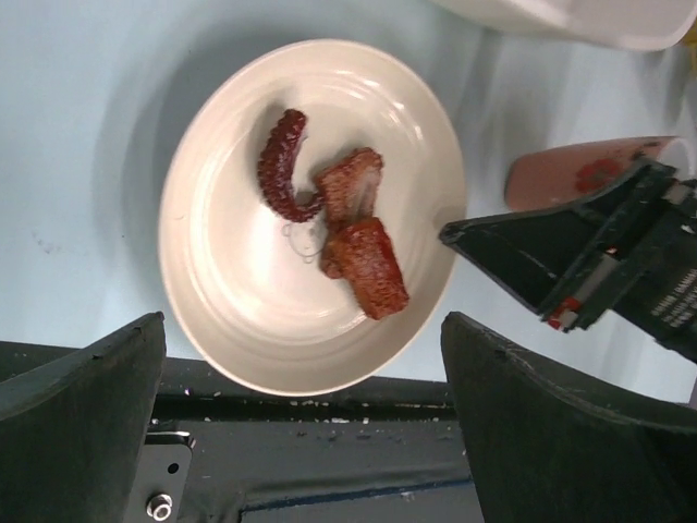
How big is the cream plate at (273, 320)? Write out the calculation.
Physical size ≈ 19.4 cm
Edges: (277, 393), (344, 42)
Size in pixels = √((344 − 277)² + (393 − 42)²) = 357 px
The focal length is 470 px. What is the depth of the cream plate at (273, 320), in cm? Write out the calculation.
Distance from the camera = focal length × physical size ÷ size in pixels = 470 × 19.4 ÷ 357 = 25.5 cm
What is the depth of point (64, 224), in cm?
21.9
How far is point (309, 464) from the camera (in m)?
0.321
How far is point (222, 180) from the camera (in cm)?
25.0
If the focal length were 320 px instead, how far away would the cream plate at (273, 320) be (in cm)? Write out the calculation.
Distance from the camera = focal length × physical size ÷ size in pixels = 320 × 19.4 ÷ 357 = 17.4 cm
